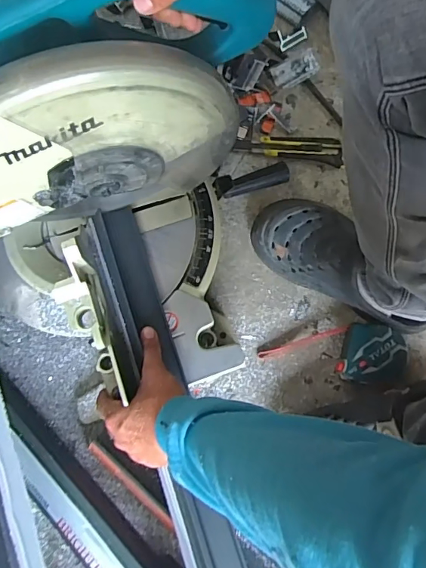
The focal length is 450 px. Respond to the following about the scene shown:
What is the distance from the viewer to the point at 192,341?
0.554m

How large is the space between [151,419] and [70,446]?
0.669ft

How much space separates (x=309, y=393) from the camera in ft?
2.040

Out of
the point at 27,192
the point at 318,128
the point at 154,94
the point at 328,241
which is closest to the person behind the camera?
the point at 154,94

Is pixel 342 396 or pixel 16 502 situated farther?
pixel 342 396

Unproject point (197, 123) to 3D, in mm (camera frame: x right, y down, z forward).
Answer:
(-14, -141, 386)

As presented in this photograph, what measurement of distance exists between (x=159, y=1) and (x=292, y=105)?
43.4 centimetres

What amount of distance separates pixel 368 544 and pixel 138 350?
34.8 cm

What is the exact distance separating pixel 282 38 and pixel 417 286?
18.20 inches

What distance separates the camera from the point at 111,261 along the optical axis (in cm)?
54.6

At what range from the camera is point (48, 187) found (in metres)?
0.405

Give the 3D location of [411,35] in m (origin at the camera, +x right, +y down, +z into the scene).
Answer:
(0.124, -0.155, 0.270)

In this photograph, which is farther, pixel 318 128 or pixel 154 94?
pixel 318 128

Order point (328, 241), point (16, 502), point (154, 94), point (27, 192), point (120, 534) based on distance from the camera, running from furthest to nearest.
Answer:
point (328, 241), point (120, 534), point (16, 502), point (27, 192), point (154, 94)

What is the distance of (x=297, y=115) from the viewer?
27.47 inches

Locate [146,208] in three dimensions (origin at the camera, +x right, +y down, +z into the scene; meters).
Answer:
(-0.087, -0.099, 0.583)

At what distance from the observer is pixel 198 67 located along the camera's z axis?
13.42 inches

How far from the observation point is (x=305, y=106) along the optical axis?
0.701m

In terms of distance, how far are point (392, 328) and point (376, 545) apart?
43.9 centimetres

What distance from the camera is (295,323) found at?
64.5 cm

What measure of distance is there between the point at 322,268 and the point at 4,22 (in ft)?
1.427

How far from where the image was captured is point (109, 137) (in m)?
0.358

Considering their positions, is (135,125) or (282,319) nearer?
(135,125)
